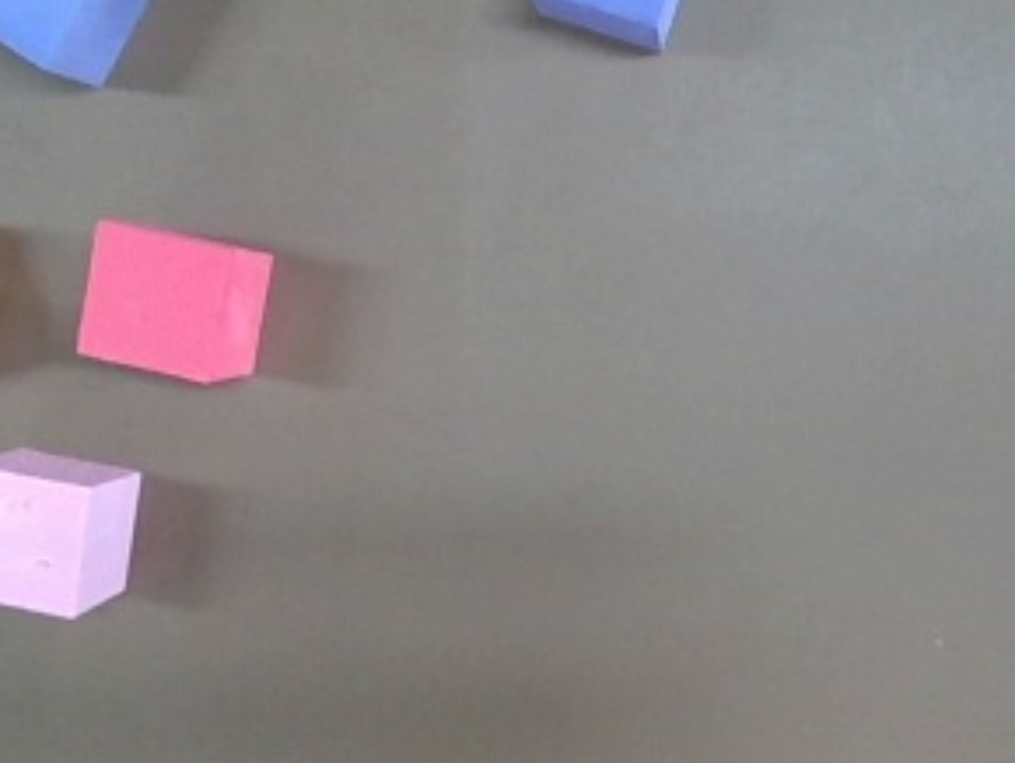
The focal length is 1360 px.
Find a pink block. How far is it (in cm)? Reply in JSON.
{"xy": [176, 299], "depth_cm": 59.4}
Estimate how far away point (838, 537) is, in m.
0.671
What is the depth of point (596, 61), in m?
0.634
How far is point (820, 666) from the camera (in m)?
0.682
